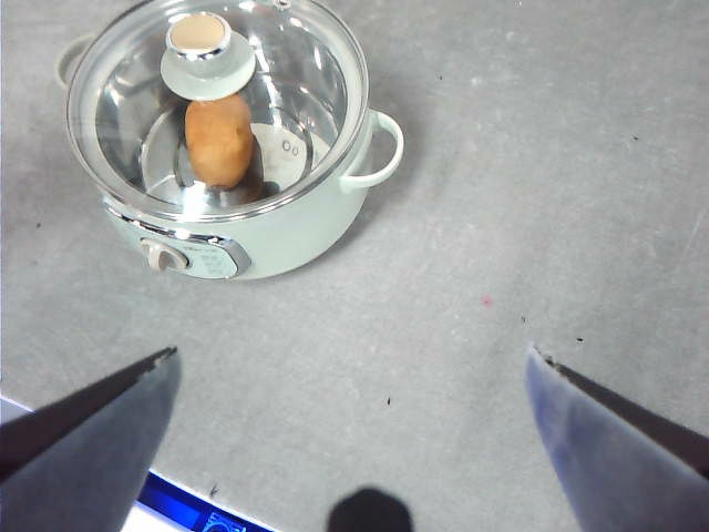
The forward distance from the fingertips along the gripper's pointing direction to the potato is 31.8 cm.
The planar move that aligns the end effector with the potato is 12.1 cm to the left and 1.9 cm up.
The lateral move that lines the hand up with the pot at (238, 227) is 9.2 cm to the left.
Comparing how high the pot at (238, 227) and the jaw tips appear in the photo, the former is higher.
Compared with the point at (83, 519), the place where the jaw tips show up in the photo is higher.
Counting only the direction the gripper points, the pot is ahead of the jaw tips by 24.0 cm.
